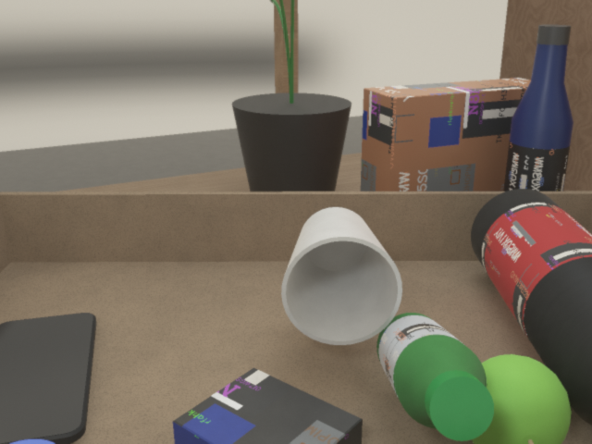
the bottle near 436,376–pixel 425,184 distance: 38.7 cm
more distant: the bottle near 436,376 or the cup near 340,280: The cup
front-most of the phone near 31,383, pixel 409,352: Pixel 409,352
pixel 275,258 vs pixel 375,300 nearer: Pixel 375,300
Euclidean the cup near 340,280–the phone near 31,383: 23.5 cm
